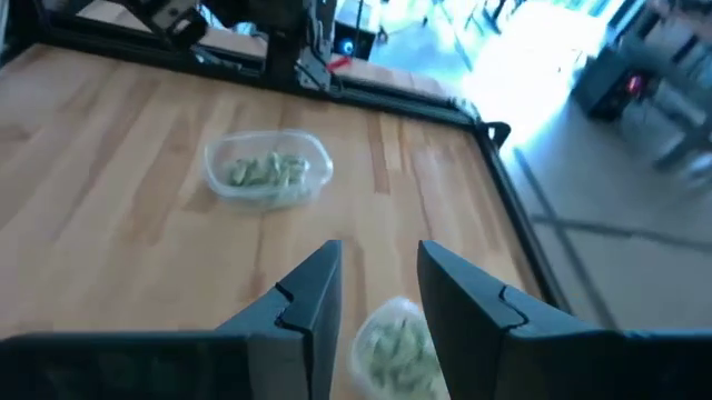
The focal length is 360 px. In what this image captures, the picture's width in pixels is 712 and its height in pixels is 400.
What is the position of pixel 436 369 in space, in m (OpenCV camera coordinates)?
(0.067, 0.138, 0.290)

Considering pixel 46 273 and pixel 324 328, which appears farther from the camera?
pixel 46 273

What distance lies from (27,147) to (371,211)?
40.4cm

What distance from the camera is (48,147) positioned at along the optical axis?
1.351 feet

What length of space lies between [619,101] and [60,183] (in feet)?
12.335

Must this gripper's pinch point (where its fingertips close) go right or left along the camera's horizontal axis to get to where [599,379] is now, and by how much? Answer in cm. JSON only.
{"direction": "right", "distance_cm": 1.8}

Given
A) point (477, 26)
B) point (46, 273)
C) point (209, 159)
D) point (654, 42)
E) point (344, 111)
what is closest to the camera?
point (46, 273)

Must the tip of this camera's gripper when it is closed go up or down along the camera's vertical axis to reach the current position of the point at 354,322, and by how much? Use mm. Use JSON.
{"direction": "down", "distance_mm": 105}

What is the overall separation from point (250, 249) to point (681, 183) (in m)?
3.466

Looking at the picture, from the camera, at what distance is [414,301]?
1.290 ft

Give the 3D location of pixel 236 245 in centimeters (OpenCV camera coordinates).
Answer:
(-12.5, 5.0, 38.6)

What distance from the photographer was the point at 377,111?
0.650 metres

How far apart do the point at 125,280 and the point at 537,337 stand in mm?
367

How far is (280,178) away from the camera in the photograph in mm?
423

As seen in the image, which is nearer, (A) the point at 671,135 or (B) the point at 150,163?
(B) the point at 150,163

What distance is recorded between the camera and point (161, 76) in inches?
22.11

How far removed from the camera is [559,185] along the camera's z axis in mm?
2264

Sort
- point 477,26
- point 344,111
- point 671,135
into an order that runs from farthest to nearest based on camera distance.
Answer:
point 477,26, point 671,135, point 344,111

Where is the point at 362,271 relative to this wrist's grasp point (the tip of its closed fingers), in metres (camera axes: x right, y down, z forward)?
(-0.001, 0.063, 0.295)

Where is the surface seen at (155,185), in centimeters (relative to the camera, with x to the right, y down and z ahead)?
(-22.8, -1.6, 41.4)

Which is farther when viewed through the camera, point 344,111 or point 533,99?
point 533,99

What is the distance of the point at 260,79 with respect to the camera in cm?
59.8

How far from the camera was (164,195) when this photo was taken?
16.03 inches

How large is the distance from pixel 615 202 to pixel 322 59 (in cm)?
242.8

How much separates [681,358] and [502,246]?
488 millimetres

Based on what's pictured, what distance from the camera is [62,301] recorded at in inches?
11.97

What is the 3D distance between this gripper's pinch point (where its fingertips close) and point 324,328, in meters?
0.042
